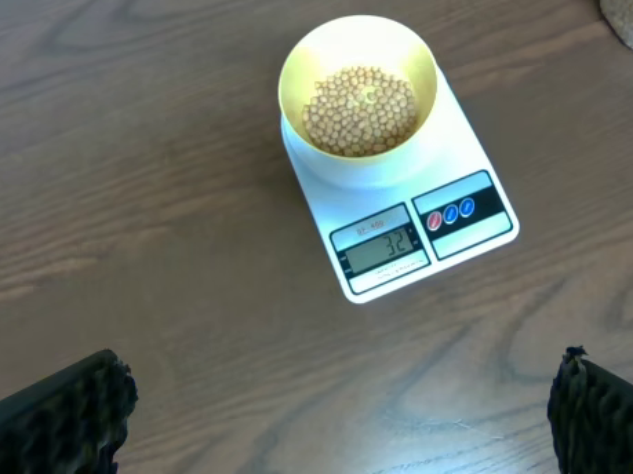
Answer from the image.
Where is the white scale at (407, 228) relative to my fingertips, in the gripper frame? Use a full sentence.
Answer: The fingertips will meet the white scale at (407, 228) after a gripper-frame move of 5.0 cm right, 8.9 cm down and 25.5 cm forward.
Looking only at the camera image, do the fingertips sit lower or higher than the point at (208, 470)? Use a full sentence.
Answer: The fingertips are higher in the camera image.
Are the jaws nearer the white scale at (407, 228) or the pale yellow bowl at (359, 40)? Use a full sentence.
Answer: Looking at the white scale and the pale yellow bowl, the one closer to the robot's fingers is the white scale.
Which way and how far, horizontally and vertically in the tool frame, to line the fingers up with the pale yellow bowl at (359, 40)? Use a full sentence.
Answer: To line the gripper up with the pale yellow bowl at (359, 40) in its own frame, it should move 1.1 cm right and 4.8 cm up.
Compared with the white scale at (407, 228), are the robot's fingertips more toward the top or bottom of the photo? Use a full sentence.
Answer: The robot's fingertips are nearer the bottom of the photo than the white scale at (407, 228).
